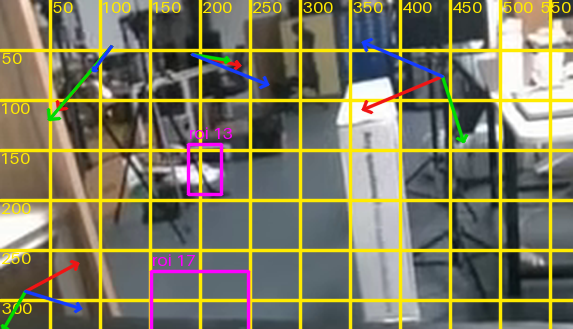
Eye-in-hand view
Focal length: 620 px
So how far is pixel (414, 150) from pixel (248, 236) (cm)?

Approximately 186 cm.

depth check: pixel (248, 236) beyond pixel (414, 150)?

No.

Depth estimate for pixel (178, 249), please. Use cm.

Approximately 340 cm.

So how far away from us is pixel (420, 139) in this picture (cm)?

Approximately 512 cm.

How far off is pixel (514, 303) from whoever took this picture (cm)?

Approximately 217 cm.

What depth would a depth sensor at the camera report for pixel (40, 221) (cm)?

Approximately 128 cm.

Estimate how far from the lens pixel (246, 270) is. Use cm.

Approximately 297 cm.

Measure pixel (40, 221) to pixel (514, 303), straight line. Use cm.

Approximately 163 cm.

